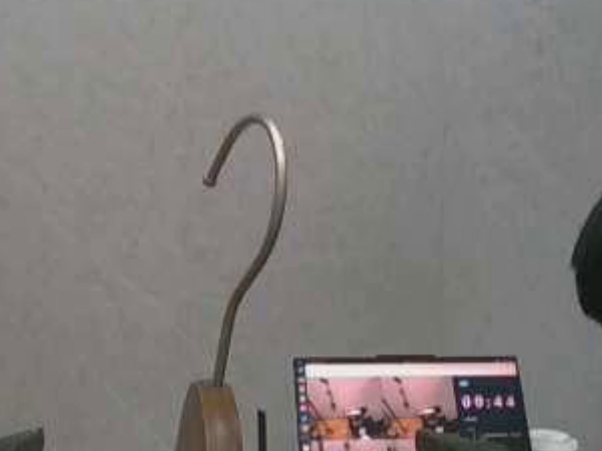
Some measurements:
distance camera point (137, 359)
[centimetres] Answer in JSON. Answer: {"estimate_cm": 132.4}
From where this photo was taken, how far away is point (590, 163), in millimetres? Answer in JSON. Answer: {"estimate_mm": 1478}
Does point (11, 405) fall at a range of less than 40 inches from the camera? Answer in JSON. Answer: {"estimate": false}
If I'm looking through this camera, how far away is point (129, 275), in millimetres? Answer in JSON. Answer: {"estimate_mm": 1328}
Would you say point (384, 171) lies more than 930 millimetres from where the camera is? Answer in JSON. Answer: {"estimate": true}
